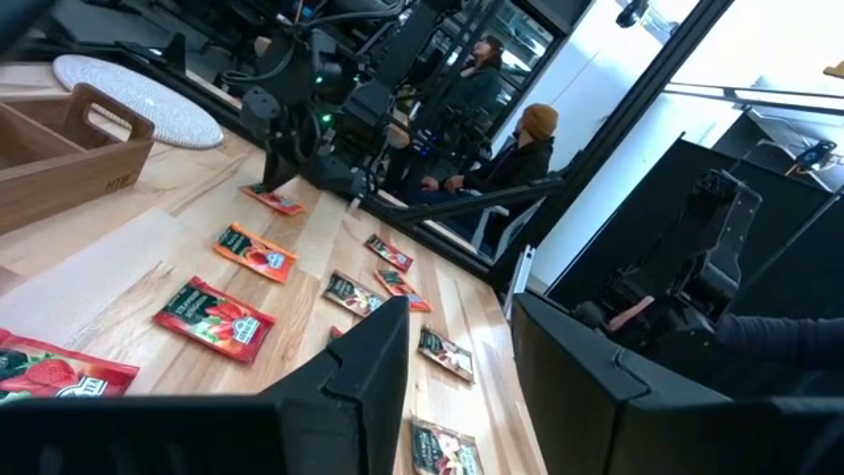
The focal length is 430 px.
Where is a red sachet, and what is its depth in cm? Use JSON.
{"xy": [203, 312], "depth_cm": 32.8}
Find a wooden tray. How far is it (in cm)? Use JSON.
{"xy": [69, 164], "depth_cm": 30.5}
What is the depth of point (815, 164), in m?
2.483
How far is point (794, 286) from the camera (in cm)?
159.7
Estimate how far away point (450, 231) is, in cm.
89.2
